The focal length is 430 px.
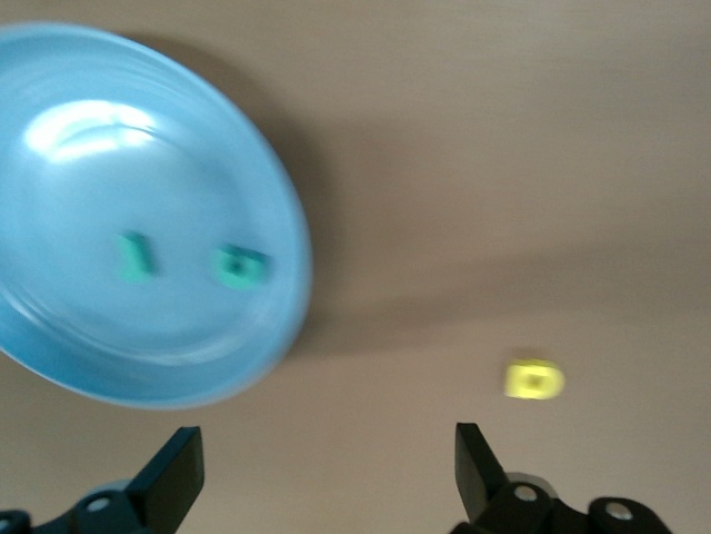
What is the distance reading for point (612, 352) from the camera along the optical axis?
25.2 cm

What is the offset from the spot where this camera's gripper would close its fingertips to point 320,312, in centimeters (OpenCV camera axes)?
(-1.2, -3.9, 8.6)

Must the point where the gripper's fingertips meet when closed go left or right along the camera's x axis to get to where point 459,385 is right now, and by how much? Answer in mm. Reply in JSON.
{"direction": "right", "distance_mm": 73}

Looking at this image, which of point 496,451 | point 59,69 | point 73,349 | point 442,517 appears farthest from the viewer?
point 442,517

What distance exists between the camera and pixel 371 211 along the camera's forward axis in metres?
0.225

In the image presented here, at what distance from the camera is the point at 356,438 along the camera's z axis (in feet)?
0.944

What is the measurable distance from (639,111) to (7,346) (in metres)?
0.354

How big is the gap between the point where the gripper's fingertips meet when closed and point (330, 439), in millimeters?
135

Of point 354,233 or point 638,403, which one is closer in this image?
point 354,233

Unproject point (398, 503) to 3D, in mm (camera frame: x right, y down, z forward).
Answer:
(28, 168, 310)

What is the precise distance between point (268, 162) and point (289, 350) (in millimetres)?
117

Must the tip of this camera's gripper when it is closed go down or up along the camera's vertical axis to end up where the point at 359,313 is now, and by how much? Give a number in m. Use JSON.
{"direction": "up", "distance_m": 0.038}

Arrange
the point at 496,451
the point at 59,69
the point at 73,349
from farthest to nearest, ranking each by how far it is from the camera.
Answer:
the point at 496,451
the point at 73,349
the point at 59,69

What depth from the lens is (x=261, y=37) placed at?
19.4 centimetres

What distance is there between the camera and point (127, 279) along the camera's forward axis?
0.795 ft

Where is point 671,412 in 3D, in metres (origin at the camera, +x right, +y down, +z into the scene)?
(0.196, 0.088, 0.268)

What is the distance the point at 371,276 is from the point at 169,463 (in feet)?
0.465

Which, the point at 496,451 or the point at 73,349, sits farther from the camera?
the point at 496,451

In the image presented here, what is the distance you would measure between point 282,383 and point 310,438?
4.8cm

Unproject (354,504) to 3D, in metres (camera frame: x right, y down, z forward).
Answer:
(-0.003, 0.170, 0.313)

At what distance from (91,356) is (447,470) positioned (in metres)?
0.241

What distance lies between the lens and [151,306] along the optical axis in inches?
9.77

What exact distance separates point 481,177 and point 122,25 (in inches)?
7.20

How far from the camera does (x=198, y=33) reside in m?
0.195

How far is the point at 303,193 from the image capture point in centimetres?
22.3

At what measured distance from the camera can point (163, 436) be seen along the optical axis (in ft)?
0.968

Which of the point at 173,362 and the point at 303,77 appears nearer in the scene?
the point at 303,77
